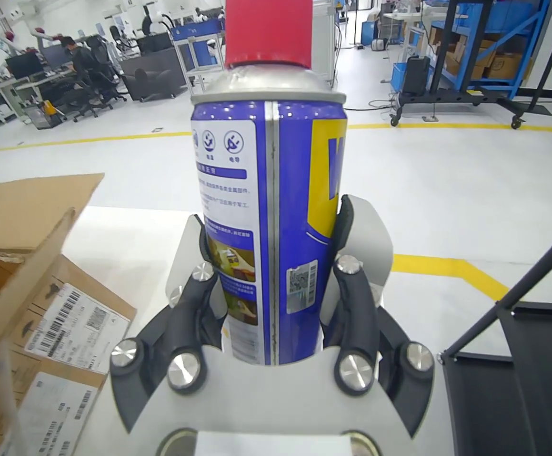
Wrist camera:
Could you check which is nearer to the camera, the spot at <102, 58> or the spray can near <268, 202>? the spray can near <268, 202>
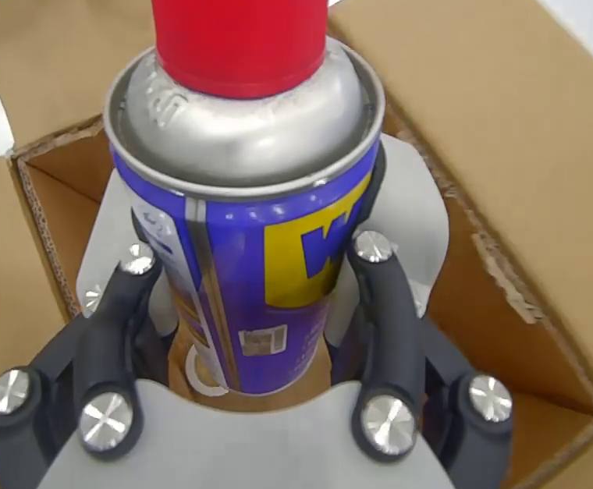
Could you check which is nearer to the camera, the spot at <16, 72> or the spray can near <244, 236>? the spray can near <244, 236>
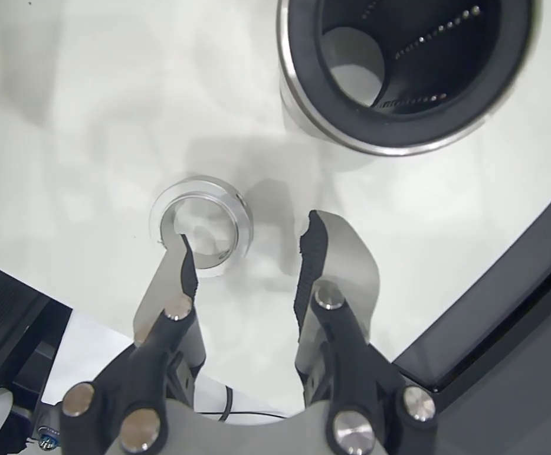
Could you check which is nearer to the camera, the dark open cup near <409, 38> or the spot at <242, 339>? the dark open cup near <409, 38>
